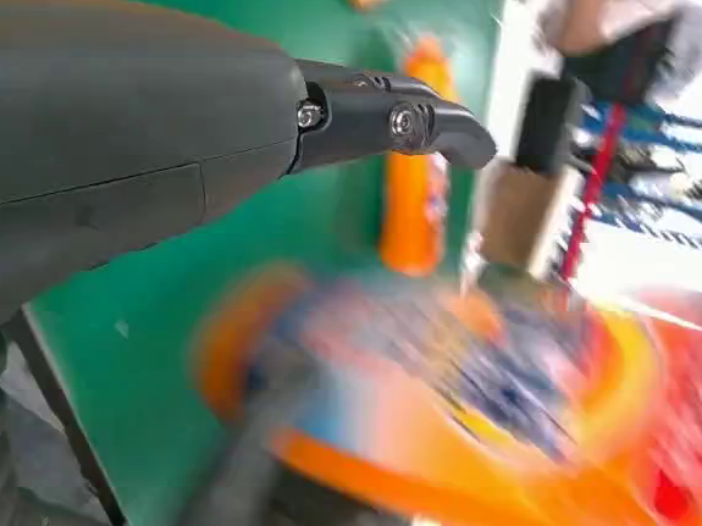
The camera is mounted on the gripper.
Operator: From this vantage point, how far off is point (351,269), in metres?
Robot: 0.581
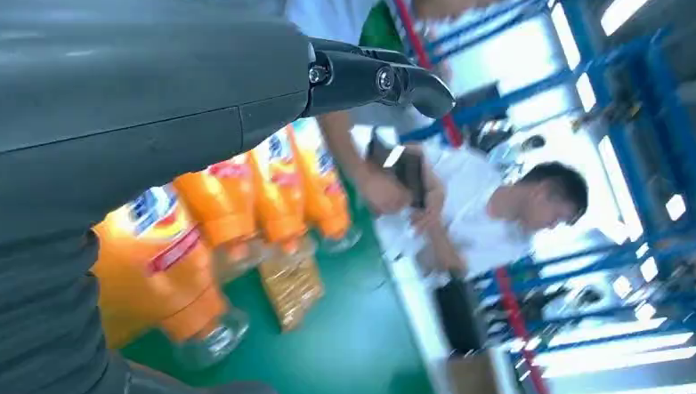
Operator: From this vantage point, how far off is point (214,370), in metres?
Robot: 0.355
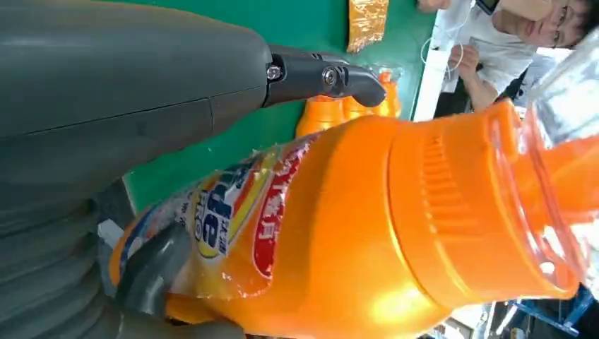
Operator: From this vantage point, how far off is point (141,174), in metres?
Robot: 0.261
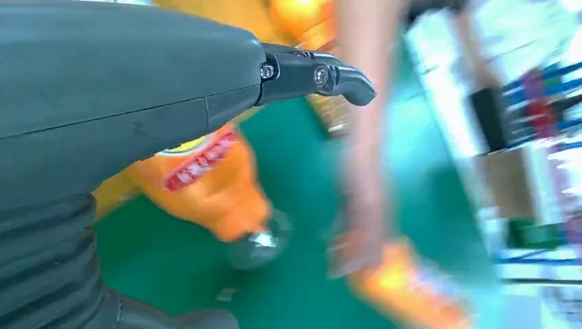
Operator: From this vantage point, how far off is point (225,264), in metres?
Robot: 0.246
